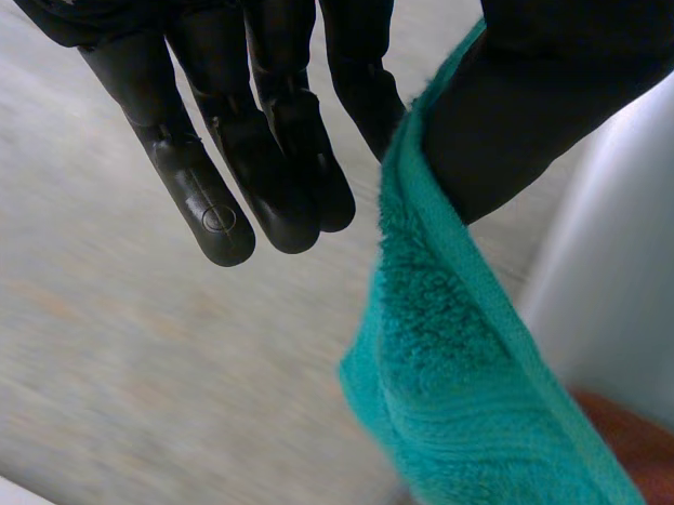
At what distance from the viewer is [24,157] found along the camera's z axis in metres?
0.61

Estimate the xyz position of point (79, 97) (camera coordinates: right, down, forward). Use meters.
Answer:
(-0.379, -0.228, 0.626)

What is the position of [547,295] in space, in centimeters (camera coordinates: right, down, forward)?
(30.4, 6.3, 60.5)

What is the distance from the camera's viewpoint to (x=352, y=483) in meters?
0.57

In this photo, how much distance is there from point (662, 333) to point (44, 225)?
754 mm

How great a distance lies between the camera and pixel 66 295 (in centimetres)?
59.2

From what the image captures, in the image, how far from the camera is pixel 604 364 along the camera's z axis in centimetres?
43.3

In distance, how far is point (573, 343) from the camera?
1.663ft

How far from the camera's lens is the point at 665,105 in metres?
0.58

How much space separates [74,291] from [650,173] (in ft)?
2.57

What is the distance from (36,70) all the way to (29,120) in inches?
3.03

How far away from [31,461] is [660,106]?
3.253 feet

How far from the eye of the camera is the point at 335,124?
63.0cm

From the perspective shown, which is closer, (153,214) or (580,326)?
(580,326)

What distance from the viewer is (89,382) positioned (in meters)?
0.58

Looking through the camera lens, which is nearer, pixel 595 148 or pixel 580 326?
pixel 580 326

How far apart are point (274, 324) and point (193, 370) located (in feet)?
0.42

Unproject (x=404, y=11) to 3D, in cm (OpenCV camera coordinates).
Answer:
(10.1, -36.4, 64.0)

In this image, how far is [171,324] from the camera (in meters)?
0.59

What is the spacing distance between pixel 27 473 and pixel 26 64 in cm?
57.9
